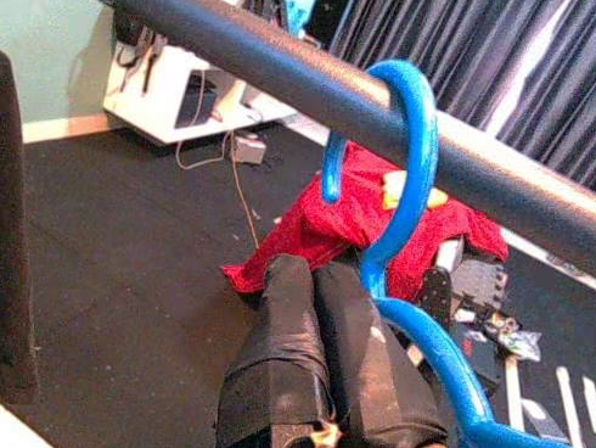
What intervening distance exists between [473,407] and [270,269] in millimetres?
46

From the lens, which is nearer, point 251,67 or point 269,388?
point 269,388

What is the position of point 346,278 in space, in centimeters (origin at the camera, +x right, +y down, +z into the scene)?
(0.9, 1.1, 9.6)

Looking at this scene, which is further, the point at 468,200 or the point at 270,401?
the point at 468,200

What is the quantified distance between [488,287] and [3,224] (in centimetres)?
109.9

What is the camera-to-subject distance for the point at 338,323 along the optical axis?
0.076 m

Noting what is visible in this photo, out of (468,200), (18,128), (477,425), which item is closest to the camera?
(477,425)

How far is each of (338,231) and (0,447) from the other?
0.824 m

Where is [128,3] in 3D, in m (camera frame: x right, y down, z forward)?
(-0.056, -0.072, 0.156)

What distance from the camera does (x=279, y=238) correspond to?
1.314m

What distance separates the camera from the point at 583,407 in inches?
63.50

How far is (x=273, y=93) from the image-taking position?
0.151 meters

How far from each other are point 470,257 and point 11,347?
110.1cm

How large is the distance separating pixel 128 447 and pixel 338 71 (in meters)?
0.990

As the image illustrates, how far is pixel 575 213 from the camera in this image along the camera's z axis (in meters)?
0.127

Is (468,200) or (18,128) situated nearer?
(468,200)

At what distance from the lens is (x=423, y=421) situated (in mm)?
64

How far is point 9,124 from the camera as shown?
420mm

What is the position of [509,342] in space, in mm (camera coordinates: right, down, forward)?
(691, 391, 1659)

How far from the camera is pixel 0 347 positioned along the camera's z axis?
49.9 centimetres

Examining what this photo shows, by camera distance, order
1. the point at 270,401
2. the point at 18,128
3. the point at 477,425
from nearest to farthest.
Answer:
the point at 270,401, the point at 477,425, the point at 18,128

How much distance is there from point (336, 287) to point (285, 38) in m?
0.084

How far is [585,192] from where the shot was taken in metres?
0.129
